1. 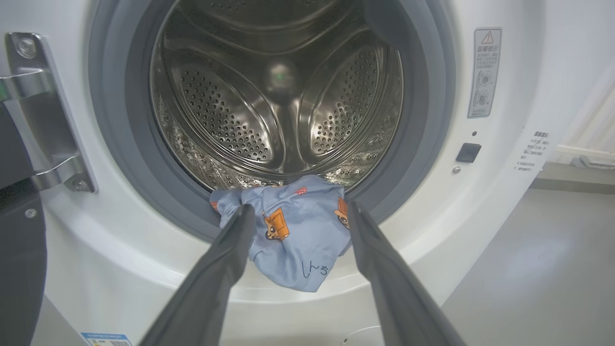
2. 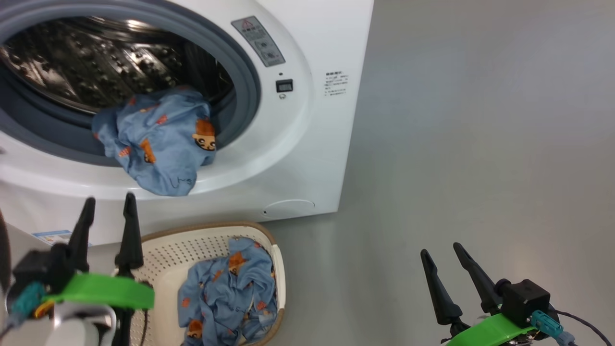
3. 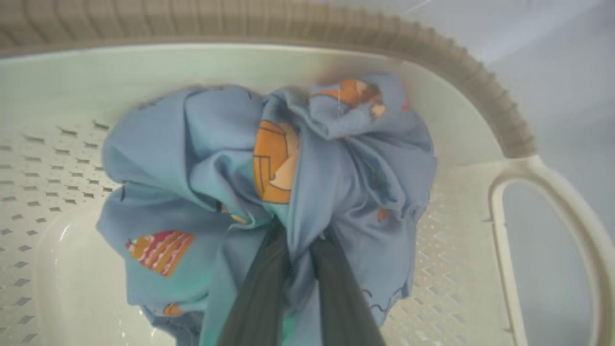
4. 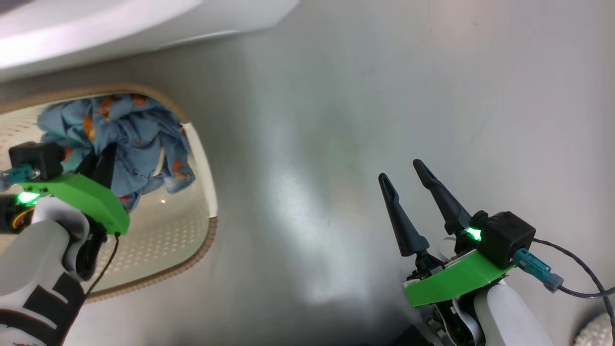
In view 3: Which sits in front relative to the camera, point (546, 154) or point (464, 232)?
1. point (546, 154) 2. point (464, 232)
2.

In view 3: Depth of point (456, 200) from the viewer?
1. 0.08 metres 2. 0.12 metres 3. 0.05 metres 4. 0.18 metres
2.

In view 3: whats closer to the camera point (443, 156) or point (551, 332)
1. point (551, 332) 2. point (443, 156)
2.

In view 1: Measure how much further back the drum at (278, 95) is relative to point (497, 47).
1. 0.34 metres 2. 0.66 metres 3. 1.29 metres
1.

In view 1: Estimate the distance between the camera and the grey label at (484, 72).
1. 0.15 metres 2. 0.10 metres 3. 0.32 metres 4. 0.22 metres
4.

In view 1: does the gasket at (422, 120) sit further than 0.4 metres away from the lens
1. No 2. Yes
1.

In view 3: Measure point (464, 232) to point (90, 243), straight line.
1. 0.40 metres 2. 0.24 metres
2.

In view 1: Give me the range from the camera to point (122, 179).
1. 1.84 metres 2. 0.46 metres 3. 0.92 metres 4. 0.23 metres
4.

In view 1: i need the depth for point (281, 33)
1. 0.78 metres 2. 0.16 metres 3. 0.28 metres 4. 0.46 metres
4.

